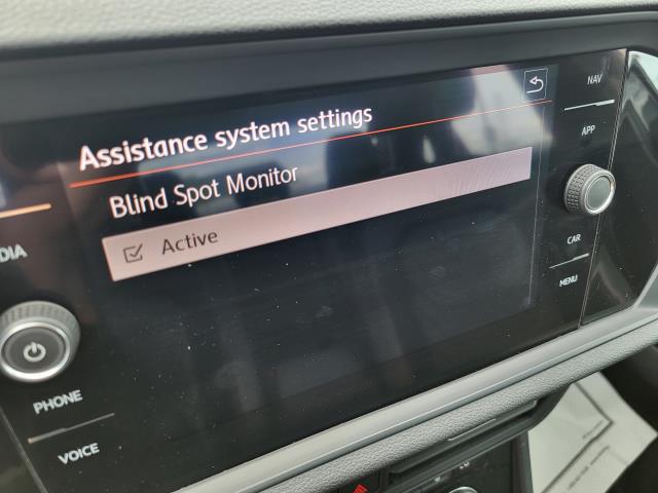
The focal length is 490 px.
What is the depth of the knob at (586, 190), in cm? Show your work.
Opposite edges: (564, 189), (615, 189)
Real span ≈ 2.2 cm
Span in pixels = 615 − 564 = 51 px
Distance = focal length × real span ÷ span in pixels = 490 × 2.2 ÷ 51 = 21.1 cm
